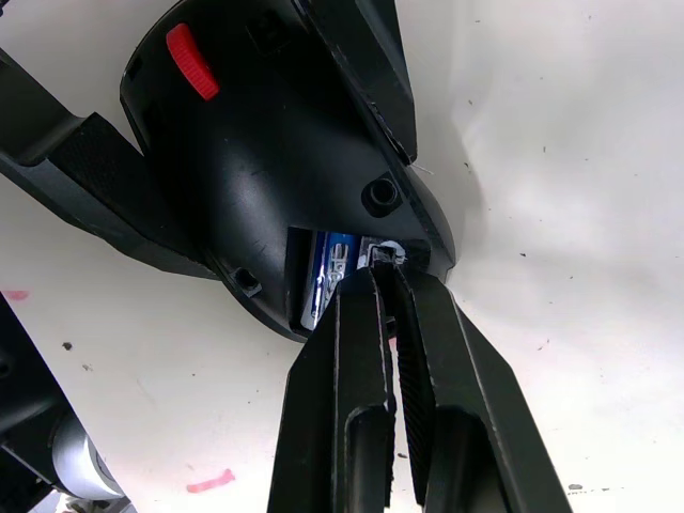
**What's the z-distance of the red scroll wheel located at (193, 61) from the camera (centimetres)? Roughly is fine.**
The camera sees the red scroll wheel located at (193, 61) at a depth of 10 centimetres.

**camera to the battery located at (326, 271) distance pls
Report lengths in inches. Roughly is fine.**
The distance between the lens and the battery located at (326, 271) is 4 inches.

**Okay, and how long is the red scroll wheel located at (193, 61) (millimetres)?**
At its longest, the red scroll wheel located at (193, 61) measures roughly 18 millimetres.

